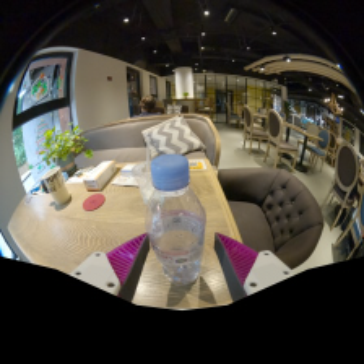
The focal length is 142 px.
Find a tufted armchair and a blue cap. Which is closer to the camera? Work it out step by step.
Tufted armchair: pixel (280, 204), depth ≈ 57.2 cm
Blue cap: pixel (171, 171), depth ≈ 10.0 cm
Compare the depths: 10.0 < 57.2
Answer: blue cap
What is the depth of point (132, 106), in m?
3.701
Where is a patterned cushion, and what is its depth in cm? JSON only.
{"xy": [176, 135], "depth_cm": 123.7}
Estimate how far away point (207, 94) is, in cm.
524.9
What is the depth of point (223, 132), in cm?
429.7
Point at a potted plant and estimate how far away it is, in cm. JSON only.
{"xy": [65, 150], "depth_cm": 54.7}
